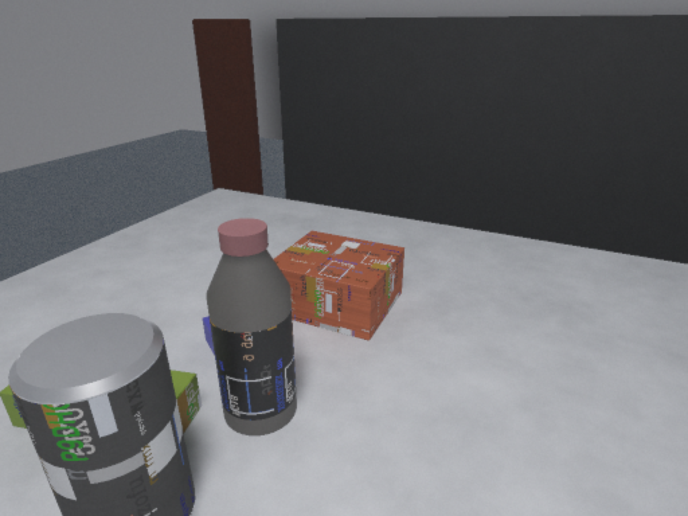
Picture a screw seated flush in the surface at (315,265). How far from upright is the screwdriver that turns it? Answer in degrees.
0°
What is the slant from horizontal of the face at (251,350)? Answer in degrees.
90°
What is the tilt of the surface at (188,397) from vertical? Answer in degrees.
1°
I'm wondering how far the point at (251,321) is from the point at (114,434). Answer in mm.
98 millimetres
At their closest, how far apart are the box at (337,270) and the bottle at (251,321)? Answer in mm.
85 millimetres
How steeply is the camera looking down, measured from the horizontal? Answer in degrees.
26°
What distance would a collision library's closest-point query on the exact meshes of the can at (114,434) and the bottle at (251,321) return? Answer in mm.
44 millimetres
